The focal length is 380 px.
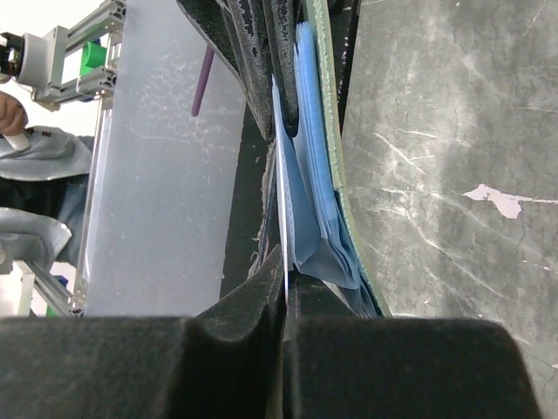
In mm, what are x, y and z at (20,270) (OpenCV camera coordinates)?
(-579, 136, 886)

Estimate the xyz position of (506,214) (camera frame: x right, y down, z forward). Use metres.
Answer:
(0.130, 0.003, 0.206)

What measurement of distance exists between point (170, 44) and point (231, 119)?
0.21m

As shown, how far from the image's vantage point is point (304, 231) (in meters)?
0.11

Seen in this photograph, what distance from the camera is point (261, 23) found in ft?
0.36

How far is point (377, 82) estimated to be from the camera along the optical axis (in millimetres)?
278

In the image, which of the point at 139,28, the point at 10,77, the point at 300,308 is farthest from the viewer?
the point at 10,77

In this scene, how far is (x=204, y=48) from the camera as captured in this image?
461 millimetres

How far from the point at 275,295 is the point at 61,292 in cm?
81.0

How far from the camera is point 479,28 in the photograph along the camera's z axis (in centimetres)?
22.6

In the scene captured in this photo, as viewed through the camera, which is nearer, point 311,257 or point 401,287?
point 311,257

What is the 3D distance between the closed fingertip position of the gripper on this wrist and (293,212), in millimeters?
41

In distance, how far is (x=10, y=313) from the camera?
85.6cm

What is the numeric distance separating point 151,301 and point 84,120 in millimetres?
612

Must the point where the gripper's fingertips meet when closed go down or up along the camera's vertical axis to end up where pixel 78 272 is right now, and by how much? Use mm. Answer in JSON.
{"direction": "down", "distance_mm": 98}

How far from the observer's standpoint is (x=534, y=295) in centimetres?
19.3

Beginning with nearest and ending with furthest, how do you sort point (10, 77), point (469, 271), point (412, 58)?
point (469, 271) → point (412, 58) → point (10, 77)

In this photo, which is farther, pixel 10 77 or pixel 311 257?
pixel 10 77

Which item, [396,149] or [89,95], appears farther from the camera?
[89,95]

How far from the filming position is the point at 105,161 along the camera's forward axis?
0.66 m

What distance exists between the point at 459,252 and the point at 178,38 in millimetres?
455

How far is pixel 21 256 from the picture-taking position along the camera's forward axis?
940 millimetres

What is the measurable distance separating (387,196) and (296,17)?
0.18 meters

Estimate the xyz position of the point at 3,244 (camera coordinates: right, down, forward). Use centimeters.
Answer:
(-63.8, 8.2, 91.8)

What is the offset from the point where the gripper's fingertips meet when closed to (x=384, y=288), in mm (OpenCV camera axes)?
(69, 37, 110)

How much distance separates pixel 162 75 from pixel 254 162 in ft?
0.85

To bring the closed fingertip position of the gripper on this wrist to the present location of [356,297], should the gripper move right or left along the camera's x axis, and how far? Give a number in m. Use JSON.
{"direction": "right", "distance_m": 0.020}
